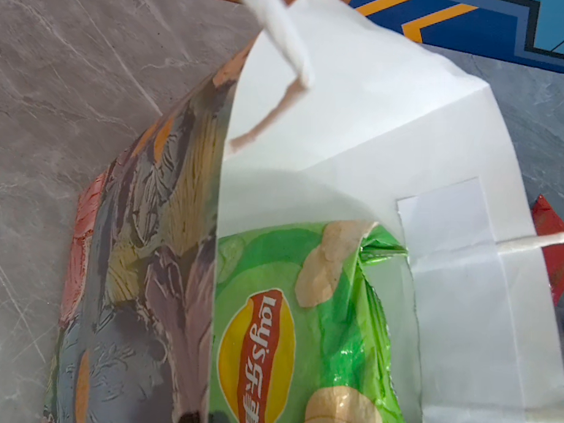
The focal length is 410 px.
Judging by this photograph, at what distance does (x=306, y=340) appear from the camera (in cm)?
20.4

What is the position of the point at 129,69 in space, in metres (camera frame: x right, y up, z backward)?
(-0.170, 0.146, -0.428)

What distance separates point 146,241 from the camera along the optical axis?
11.9 cm

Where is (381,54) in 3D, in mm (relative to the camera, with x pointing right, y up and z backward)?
(41, 64, -190)

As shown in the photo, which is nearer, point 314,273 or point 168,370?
point 168,370

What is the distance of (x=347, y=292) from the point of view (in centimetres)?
21.1

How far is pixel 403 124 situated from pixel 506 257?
0.245ft

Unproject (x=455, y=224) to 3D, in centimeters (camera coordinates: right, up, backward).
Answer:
(8.4, -0.6, -22.7)

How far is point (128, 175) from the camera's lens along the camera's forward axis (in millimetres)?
142

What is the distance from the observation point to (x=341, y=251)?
22.0 cm

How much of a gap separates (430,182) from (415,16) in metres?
0.439

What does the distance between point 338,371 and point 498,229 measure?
0.324 ft

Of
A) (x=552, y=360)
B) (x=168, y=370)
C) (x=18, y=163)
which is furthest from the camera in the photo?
(x=18, y=163)

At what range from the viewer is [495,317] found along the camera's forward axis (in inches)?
8.30

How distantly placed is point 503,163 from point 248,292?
0.135m

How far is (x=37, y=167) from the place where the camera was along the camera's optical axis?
357 millimetres

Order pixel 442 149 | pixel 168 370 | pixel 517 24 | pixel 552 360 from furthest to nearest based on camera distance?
pixel 517 24, pixel 442 149, pixel 552 360, pixel 168 370

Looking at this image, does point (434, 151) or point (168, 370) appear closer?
point (168, 370)

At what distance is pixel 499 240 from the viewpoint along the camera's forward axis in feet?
0.712

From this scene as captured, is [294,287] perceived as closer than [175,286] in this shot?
No

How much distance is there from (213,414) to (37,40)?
447 millimetres

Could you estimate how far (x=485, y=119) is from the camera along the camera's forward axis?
0.214 metres

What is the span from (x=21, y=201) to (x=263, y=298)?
0.267 metres
